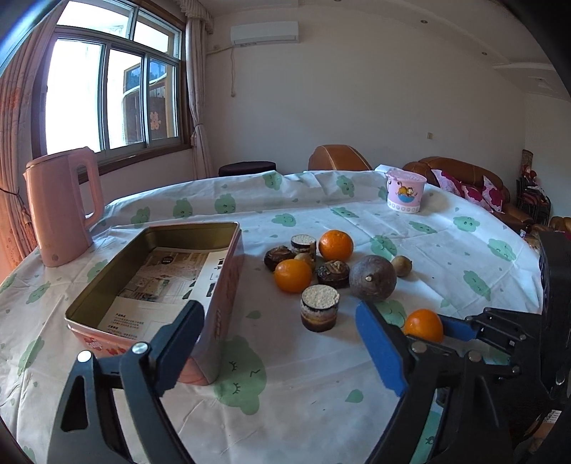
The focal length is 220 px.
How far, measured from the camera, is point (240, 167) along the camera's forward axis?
209.0 centimetres

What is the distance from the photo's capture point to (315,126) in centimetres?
222.2

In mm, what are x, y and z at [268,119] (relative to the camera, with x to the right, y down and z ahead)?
(-126, -1429, 2215)

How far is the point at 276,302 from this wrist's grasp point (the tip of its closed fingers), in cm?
8.7

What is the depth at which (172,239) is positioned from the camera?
11.64 inches

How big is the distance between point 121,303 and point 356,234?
350 mm

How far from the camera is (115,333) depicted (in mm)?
160

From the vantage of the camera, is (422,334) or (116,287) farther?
(116,287)

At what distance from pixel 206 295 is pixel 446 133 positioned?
3.350 meters

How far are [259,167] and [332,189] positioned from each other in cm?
167.0

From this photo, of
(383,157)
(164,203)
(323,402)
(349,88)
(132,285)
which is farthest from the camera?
(383,157)

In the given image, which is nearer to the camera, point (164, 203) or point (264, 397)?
point (264, 397)

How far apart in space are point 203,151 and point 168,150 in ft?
1.678

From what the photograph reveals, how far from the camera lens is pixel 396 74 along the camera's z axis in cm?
177.6

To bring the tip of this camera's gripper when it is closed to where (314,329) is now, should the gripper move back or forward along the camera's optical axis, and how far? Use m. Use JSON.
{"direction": "forward", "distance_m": 0.049}

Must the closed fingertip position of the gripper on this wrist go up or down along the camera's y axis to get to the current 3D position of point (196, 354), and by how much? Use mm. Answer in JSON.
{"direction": "down", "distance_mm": 34}

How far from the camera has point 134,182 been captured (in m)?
1.286

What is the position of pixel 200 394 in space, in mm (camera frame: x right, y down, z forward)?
(-58, 110, 124)

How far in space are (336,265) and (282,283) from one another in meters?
0.061

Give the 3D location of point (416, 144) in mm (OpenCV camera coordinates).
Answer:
(1746, -1280, 2172)

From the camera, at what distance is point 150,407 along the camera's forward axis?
41 mm

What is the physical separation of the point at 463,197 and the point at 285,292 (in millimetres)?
2539

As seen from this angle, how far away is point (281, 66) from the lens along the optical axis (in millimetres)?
1891

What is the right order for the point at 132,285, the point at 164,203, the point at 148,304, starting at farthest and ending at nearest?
the point at 164,203 > the point at 132,285 > the point at 148,304

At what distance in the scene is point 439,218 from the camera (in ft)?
1.293

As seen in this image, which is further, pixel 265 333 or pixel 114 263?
pixel 114 263

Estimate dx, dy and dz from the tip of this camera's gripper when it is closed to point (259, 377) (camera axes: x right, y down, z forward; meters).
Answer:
(-0.015, 0.064, 0.010)
